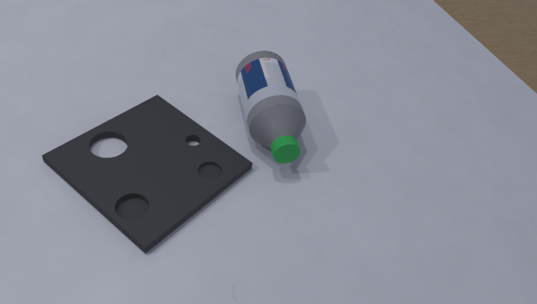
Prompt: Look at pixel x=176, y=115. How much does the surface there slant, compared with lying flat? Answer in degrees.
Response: About 0°.

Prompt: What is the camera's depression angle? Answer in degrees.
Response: About 45°.

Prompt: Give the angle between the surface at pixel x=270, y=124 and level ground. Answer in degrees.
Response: About 52°.

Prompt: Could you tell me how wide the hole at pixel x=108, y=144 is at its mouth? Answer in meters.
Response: About 0.039m.

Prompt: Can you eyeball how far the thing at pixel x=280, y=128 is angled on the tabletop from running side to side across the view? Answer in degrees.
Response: About 78°.

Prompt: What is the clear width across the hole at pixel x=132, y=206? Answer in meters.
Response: About 0.031m.

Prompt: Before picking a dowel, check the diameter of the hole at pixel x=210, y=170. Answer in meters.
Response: About 0.026m.

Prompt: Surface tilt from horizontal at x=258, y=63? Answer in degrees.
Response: About 22°.

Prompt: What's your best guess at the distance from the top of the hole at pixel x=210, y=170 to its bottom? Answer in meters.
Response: About 0.004m.

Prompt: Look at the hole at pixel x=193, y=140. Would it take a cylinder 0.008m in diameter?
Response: Yes.

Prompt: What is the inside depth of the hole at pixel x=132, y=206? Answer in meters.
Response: About 0.007m.

